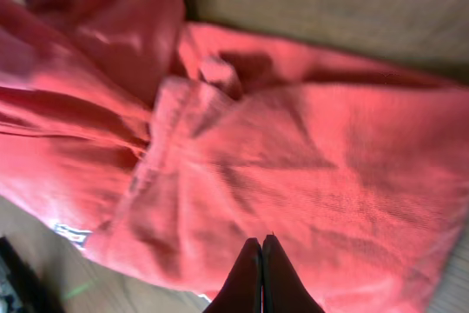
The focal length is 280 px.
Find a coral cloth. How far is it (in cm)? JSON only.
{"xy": [188, 137], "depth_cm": 21.6}
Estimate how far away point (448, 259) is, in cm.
15.4
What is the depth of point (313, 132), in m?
0.18
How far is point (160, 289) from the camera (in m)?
0.29
